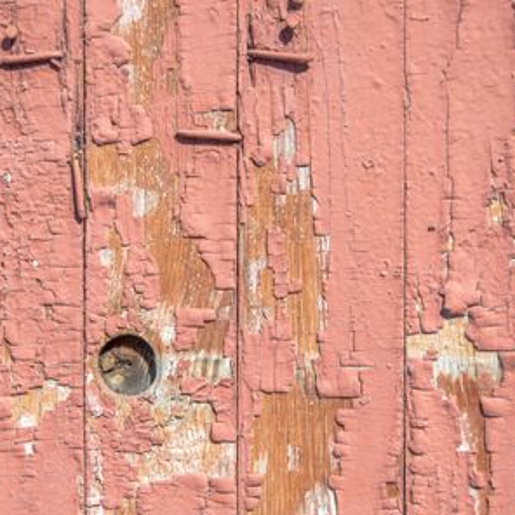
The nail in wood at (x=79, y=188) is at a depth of 85.9 centimeters.
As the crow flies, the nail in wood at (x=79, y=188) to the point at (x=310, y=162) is 15.0 centimeters.
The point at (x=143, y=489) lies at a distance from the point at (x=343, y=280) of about 18.8 centimeters.
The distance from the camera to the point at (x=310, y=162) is 85.5 centimeters.
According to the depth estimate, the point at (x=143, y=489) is 86.4 centimeters from the camera.
